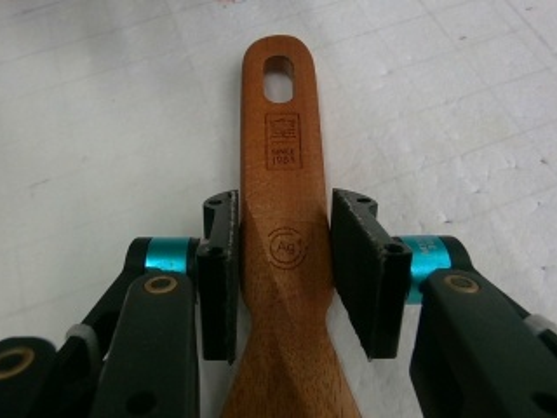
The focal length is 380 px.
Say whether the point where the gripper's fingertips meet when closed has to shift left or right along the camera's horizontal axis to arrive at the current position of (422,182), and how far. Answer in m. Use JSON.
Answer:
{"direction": "right", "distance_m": 0.046}

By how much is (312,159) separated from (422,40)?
81 millimetres

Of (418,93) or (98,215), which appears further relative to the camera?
(418,93)

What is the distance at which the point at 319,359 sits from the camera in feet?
0.266

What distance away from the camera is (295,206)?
9.5cm

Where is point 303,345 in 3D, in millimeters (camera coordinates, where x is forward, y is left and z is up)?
(81, -5, -29)

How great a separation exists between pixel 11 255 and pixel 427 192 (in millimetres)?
131

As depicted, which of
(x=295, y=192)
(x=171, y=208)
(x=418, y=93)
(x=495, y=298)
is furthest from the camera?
(x=418, y=93)

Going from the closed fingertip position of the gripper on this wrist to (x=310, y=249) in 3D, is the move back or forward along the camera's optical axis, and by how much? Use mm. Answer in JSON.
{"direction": "back", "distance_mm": 21}

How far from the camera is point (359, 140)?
129 mm

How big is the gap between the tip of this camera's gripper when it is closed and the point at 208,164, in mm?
33

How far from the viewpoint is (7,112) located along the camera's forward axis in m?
0.129

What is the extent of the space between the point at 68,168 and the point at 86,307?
0.157 feet

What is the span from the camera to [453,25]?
5.91 inches

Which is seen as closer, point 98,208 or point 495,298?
point 495,298

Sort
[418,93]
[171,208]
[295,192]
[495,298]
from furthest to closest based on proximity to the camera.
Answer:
[418,93] > [171,208] > [295,192] > [495,298]

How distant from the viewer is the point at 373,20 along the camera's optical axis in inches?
5.91

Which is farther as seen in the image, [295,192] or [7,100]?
[7,100]

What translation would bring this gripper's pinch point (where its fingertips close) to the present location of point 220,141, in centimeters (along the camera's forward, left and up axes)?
(1.4, 1.9, 2.9)

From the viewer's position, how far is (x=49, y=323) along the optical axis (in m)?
0.103

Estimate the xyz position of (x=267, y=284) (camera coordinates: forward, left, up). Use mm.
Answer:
(86, 3, -17)

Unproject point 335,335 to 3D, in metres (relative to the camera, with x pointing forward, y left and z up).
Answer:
(0.105, -0.015, -0.034)

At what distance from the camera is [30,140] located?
12.5cm

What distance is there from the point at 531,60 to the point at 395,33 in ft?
0.160

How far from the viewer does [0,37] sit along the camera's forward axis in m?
0.143

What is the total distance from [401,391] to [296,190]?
0.058m

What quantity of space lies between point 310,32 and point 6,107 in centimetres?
11.8
